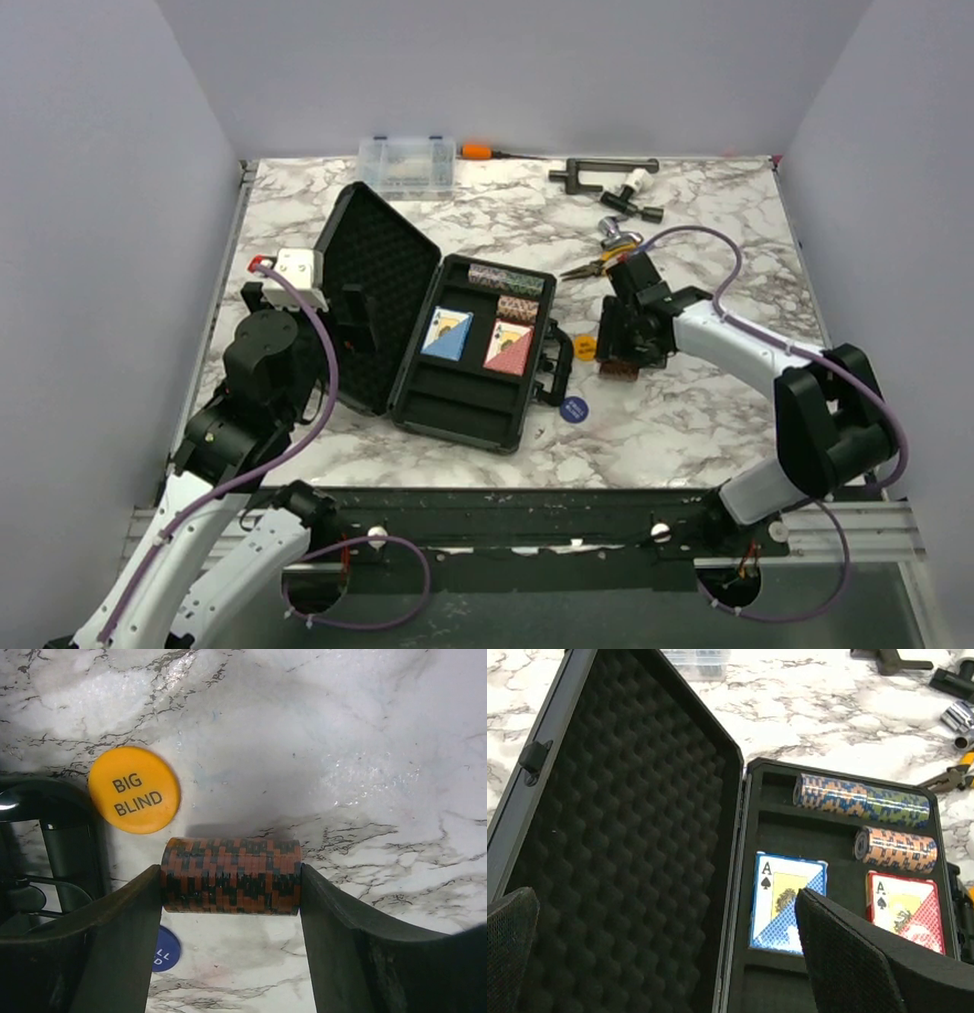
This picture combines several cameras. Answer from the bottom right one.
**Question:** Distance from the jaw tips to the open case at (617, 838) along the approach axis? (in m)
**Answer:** The axial distance from the jaws to the open case at (617, 838) is 0.130 metres.

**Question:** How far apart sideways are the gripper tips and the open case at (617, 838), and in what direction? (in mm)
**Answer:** Measured sideways from the fingers, the position of the open case at (617, 838) is 43 millimetres to the left.

